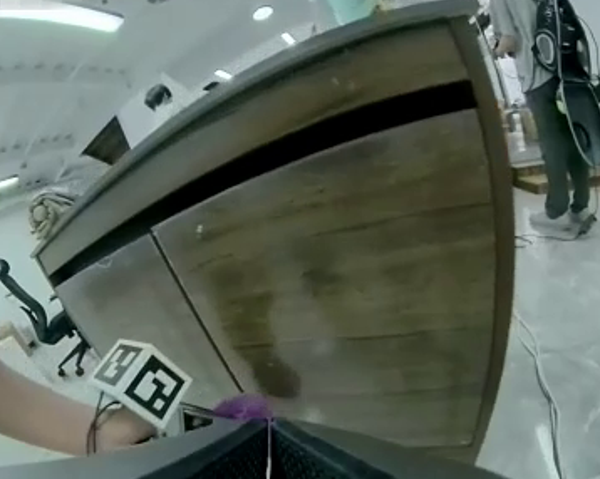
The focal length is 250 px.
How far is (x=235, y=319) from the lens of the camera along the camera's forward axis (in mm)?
312

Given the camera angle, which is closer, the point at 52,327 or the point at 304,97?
the point at 304,97

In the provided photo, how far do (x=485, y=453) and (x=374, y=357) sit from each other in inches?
18.87

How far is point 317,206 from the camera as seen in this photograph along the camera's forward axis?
24.2cm

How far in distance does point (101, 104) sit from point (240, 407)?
4.48m

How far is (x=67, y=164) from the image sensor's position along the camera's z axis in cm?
363.9

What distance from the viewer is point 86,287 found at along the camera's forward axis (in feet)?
1.22

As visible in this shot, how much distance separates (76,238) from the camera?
331 millimetres

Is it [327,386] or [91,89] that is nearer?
[327,386]

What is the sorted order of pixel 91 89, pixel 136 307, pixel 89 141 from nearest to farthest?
pixel 136 307 → pixel 91 89 → pixel 89 141

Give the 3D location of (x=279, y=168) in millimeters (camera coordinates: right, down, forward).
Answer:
(-19, -67, 239)

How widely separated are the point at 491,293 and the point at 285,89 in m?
0.27

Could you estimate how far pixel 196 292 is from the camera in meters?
0.31

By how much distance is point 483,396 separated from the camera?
0.847ft

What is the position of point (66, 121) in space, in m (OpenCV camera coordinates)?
(-3.340, -1.971, 2.821)

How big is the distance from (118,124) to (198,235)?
4525mm

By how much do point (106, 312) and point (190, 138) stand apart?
370mm

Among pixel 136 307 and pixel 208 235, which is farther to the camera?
pixel 136 307

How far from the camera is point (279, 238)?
0.857 ft

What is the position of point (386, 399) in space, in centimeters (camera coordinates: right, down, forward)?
(12.5, 21.2, 29.7)

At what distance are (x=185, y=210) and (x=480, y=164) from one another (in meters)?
0.29

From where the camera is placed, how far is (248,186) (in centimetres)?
25.1

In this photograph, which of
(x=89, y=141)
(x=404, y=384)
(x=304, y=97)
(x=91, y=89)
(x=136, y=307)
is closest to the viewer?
(x=304, y=97)
